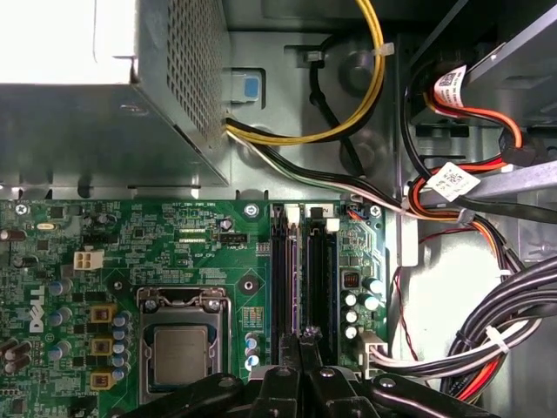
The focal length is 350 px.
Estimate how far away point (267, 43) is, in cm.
21.9
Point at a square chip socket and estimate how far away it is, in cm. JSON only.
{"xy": [184, 330], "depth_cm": 19.3}
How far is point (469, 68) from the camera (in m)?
0.147
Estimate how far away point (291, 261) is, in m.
0.198
